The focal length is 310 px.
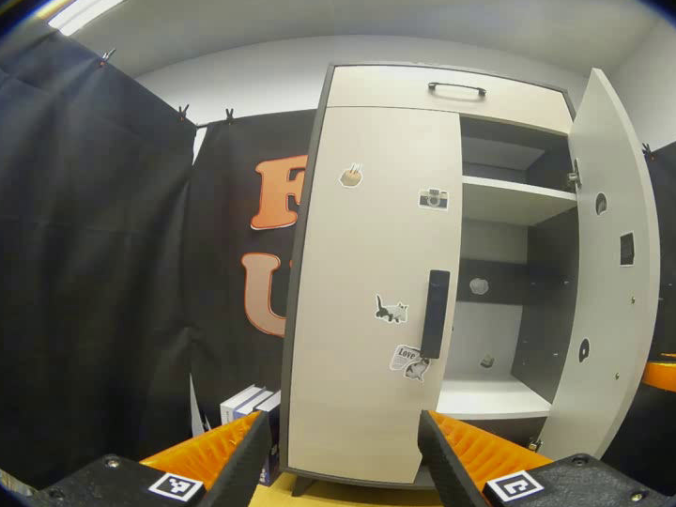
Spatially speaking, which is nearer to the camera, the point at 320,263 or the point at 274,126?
the point at 320,263

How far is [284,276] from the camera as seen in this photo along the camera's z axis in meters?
1.019

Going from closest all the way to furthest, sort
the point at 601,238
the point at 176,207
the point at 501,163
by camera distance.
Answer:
1. the point at 601,238
2. the point at 501,163
3. the point at 176,207

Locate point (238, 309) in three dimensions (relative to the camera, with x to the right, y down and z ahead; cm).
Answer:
(-36.7, 23.0, 104.8)

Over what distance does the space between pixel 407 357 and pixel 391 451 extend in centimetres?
21.6

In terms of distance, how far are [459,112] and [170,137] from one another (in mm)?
1031

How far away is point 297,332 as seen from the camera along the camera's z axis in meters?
0.480

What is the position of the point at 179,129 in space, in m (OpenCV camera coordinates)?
(-0.649, -0.592, 1.017)

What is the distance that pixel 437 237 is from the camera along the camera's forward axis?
45.8 centimetres

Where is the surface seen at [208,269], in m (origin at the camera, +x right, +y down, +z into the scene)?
(-0.498, 0.066, 1.080)

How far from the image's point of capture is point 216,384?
1040mm

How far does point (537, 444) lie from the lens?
0.374 meters

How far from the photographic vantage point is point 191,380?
1037mm

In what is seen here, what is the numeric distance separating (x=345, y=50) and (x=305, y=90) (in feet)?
1.199

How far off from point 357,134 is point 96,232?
78.0 cm

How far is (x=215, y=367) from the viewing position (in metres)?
1.046

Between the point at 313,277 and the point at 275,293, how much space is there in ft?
1.890

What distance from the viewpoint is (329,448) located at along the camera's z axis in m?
0.443

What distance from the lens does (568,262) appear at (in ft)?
1.527

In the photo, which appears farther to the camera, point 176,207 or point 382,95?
point 176,207

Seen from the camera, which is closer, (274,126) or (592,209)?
(592,209)

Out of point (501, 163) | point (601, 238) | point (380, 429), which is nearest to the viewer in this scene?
point (601, 238)

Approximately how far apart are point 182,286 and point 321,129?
35.56 inches
